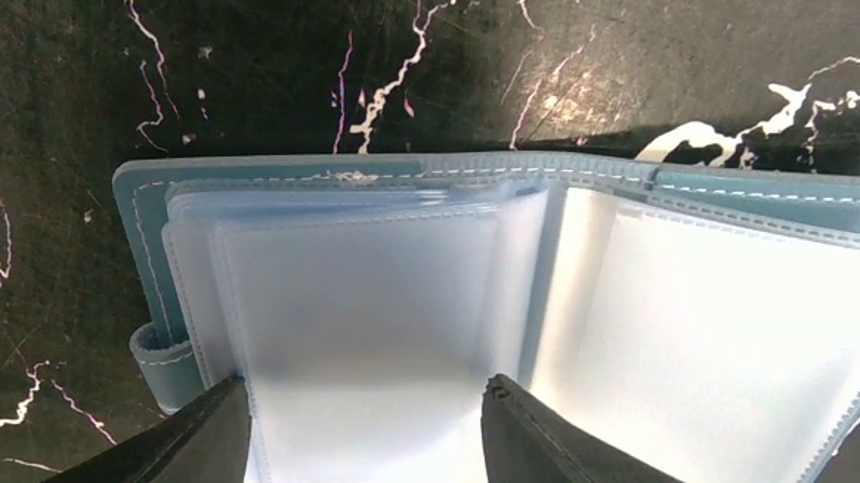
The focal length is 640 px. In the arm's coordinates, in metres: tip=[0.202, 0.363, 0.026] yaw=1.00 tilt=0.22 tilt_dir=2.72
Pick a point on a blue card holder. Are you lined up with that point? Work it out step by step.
Blue card holder: at (721, 281)
Spot straight below the gripper: (364, 384)
Gap right in the picture ≈ 0.070 m
Gap up in the picture ≈ 0.035 m
Picture right, in the arm's axes = (cos(yaw), sin(yaw)) = (cos(1.00), sin(1.00)) = (0.540, 0.841)
Picture up, in the arm's axes = (-sin(yaw), cos(yaw)) = (-0.841, 0.540)
Move = gap right × picture right + gap up × picture up = 0.070 × (0.540, 0.841) + 0.035 × (-0.841, 0.540) = (0.008, 0.078) m
New position = tip + move = (0.202, 0.363) + (0.008, 0.078) = (0.210, 0.441) m
Distance to move = √(0.008² + 0.078²) = 0.078 m
Lined up (within 0.02 m)? 0.078 ≥ 0.02, so no
